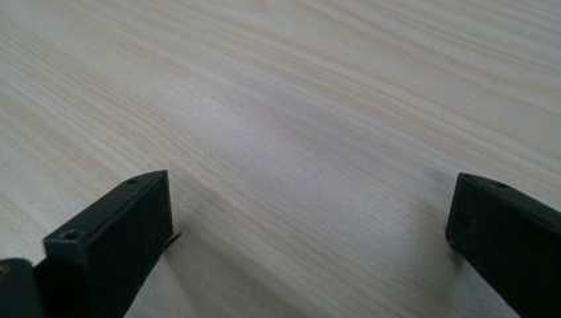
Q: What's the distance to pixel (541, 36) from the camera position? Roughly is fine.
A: 13 cm
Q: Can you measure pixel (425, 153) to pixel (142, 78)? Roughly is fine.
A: 12 cm
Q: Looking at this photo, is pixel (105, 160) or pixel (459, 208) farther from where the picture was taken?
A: pixel (105, 160)
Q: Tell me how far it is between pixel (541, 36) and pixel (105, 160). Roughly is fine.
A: 20 cm
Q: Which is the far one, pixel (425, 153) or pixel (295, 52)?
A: pixel (295, 52)
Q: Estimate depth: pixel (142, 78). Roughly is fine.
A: 13 cm
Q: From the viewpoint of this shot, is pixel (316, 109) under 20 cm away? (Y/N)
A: Y
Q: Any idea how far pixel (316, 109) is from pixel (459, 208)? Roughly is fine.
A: 6 cm
